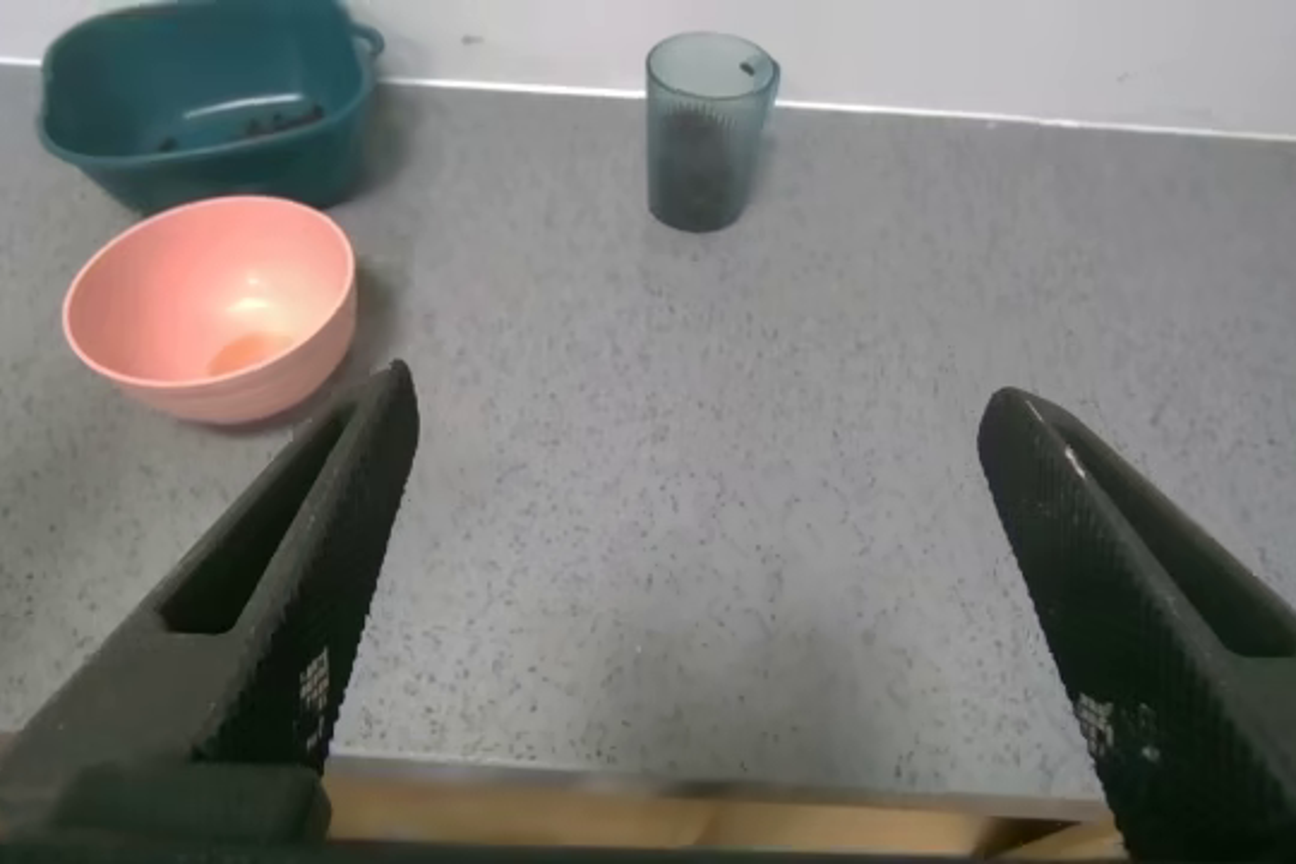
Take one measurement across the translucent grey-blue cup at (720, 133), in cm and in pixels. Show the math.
Physical size ≈ 7.3 cm
Edges: (649, 133), (759, 133)
Size in pixels = 759 - 649 = 110 px
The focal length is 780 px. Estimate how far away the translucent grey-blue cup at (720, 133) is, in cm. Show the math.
Depth = focal length × physical size / size in pixels = 780 × 7.3 / 110 = 51.8 cm
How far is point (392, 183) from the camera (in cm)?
59.3
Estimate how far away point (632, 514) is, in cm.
41.9
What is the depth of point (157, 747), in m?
0.07
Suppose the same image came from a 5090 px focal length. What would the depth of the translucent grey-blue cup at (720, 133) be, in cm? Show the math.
Depth = focal length × physical size / size in pixels = 5090 × 7.3 / 110 = 337.8 cm
